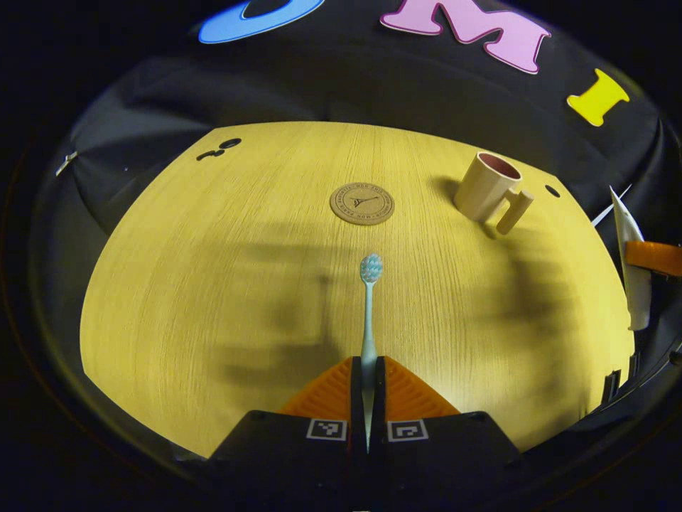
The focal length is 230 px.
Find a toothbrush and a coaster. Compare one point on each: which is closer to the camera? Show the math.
Toothbrush: pixel (368, 306), depth ≈ 15.1 cm
Coaster: pixel (362, 204), depth ≈ 30.1 cm
Compare the depths: 15.1 < 30.1
Closer: toothbrush
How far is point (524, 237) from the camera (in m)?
0.325
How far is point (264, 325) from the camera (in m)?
0.189
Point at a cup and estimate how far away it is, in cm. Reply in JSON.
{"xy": [485, 188], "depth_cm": 27.7}
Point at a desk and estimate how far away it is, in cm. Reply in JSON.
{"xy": [200, 285], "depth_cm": 19.5}
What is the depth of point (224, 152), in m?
0.342
